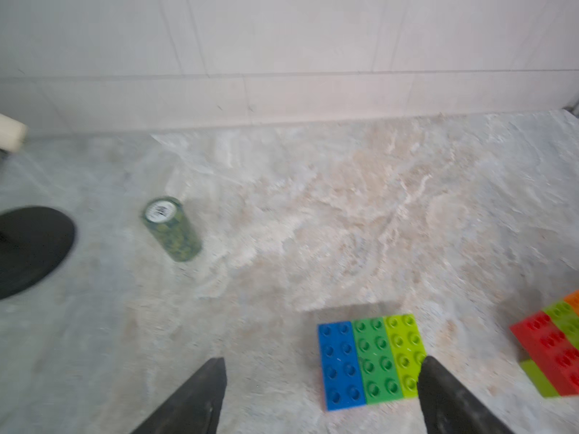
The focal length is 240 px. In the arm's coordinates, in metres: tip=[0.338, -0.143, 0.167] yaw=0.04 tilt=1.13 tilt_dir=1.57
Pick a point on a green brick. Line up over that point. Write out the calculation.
Green brick: at (376, 360)
Where the gripper would land: (308, 401)
Error right in the image ~ 0.056 m
Error up in the image ~ 0.025 m
Image right, in the arm's axes = (cos(yaw), sin(yaw)) = (cos(0.04), sin(0.04)) = (0.999, 0.040)
Image up, in the arm's axes = (-sin(yaw), cos(yaw)) = (-0.040, 0.999)
Move = error right * image right + error up * image up = 0.056 * (0.999, 0.040) + 0.025 * (-0.040, 0.999) = (0.055, 0.027) m
Target = tip + move = (0.338, -0.143) + (0.055, 0.027) = (0.393, -0.116) m
Length of the move = sqrt(0.055**2 + 0.027**2) = 0.061 m
Already lined up (within 0.02 m)? 0.061 >= 0.02, so no
